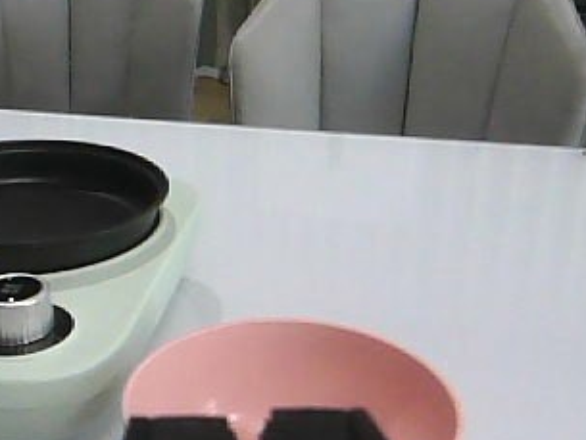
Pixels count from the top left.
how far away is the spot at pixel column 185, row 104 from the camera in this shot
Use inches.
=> 68.9 inches
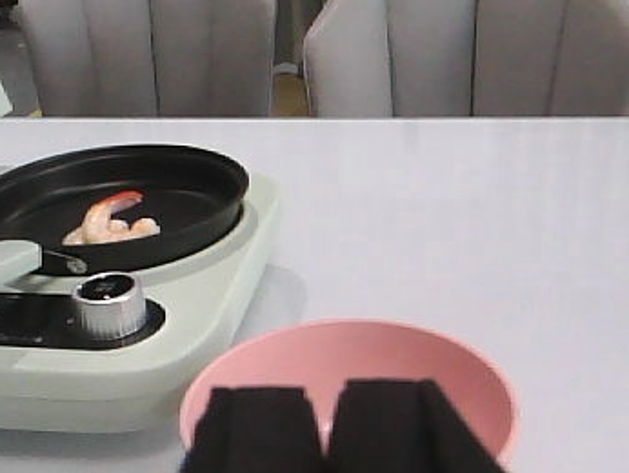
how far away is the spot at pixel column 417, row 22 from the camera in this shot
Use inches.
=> 51.9 inches
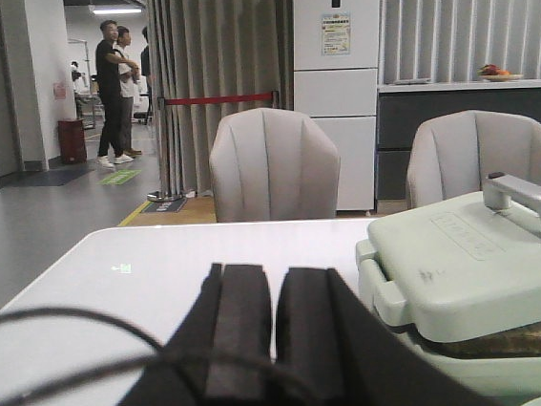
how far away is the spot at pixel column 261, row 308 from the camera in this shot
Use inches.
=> 3.8 inches
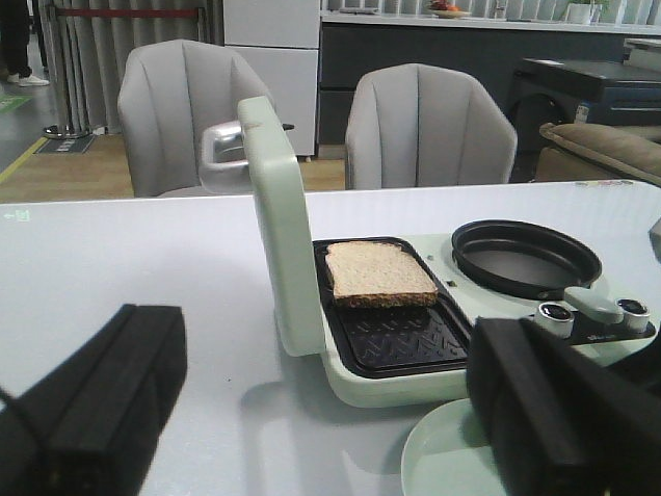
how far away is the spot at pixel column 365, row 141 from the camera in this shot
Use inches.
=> 52.7 inches
